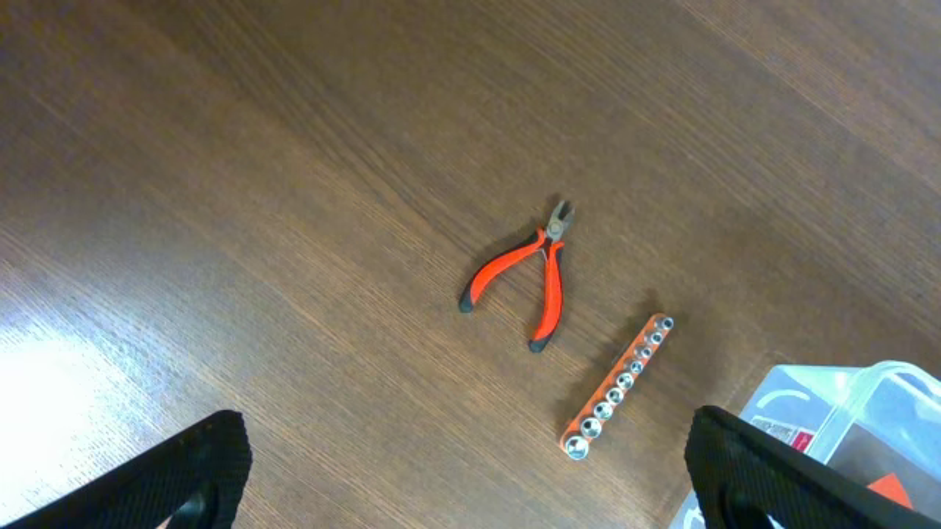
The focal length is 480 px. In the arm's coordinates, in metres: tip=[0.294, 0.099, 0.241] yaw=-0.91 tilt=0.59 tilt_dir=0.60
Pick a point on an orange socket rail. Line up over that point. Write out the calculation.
Orange socket rail: pixel (585, 426)
Spot straight below the gripper: (456, 357)
Offset right in the image ≈ 0.091 m
Offset up in the image ≈ -0.046 m
Image right, in the arm's axes = (cos(yaw), sin(yaw)) = (cos(-0.91), sin(-0.91)) = (0.614, -0.790)
Image up, in the arm's axes = (-sin(yaw), cos(yaw)) = (0.790, 0.614)
Move = offset right * image right + offset up * image up = 0.091 * (0.614, -0.790) + (-0.046) * (0.790, 0.614) = (0.020, -0.100) m
Goal = tip + move = (0.294, 0.099) + (0.020, -0.100) = (0.314, -0.001) m
Length of the move = sqrt(0.020^2 + (-0.100)^2) = 0.102 m
Lined up already (within 0.02 m)? 0.102 >= 0.02, so no
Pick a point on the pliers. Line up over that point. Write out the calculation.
Pliers: pixel (544, 241)
Spot straight below the gripper: (456, 357)
Offset right in the image ≈ 0.063 m
Offset up in the image ≈ 0.085 m
Image right, in the arm's axes = (cos(yaw), sin(yaw)) = (cos(-0.91), sin(-0.91)) = (0.614, -0.790)
Image up, in the arm's axes = (-sin(yaw), cos(yaw)) = (0.790, 0.614)
Move = offset right * image right + offset up * image up = 0.063 * (0.614, -0.790) + 0.085 * (0.790, 0.614) = (0.106, 0.002) m
Goal = tip + move = (0.294, 0.099) + (0.106, 0.002) = (0.400, 0.101) m
Length of the move = sqrt(0.106^2 + 0.002^2) = 0.106 m
Lined up already (within 0.02 m)? 0.106 >= 0.02, so no
